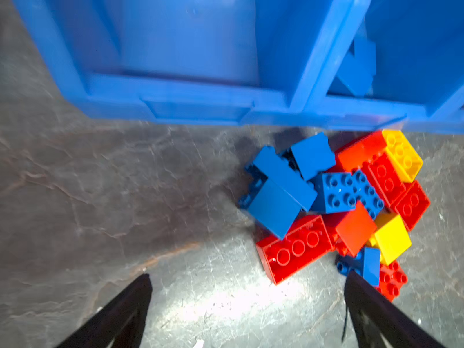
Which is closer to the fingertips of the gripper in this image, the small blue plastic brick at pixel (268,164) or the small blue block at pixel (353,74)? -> the small blue plastic brick
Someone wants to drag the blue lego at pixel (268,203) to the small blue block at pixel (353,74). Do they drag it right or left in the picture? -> right
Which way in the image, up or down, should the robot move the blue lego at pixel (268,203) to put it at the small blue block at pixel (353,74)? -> up
